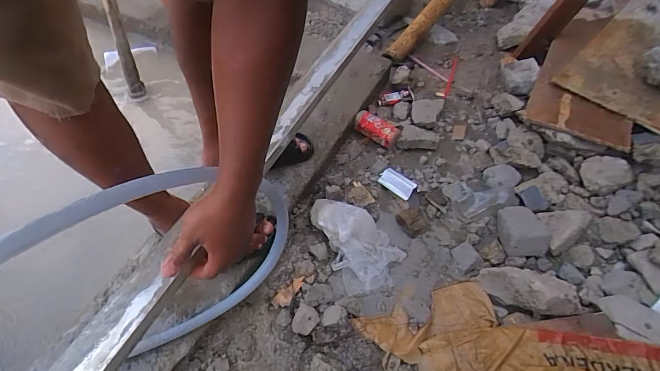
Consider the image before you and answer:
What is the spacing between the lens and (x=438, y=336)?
0.68 meters

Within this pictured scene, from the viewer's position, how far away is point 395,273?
776 millimetres

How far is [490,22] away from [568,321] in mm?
1214

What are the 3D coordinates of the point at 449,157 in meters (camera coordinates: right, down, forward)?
(0.328, -0.076, 1.006)

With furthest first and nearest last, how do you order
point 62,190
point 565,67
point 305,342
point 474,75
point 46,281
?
point 474,75
point 565,67
point 62,190
point 46,281
point 305,342

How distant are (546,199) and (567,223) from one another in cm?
6.8

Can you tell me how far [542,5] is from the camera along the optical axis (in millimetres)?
1424

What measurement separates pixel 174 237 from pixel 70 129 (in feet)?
0.60

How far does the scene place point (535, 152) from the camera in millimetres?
982

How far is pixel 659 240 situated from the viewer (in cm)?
81.5

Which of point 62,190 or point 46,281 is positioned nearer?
point 46,281

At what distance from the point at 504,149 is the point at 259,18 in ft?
2.69

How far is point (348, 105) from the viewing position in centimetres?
104.7

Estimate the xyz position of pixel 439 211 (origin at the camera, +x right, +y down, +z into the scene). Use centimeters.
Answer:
(25.7, 6.2, 86.4)

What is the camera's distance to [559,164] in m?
0.95

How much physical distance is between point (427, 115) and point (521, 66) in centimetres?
38.2

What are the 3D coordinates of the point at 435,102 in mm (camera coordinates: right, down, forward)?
(313, -247, 1096)

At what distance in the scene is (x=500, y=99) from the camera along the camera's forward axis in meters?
1.12

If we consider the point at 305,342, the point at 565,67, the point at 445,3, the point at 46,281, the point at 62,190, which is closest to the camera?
the point at 305,342

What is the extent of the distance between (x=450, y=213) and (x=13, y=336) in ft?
3.10

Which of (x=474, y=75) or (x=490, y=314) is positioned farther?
(x=474, y=75)

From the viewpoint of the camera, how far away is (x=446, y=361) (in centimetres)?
66.0

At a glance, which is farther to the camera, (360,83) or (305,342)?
(360,83)
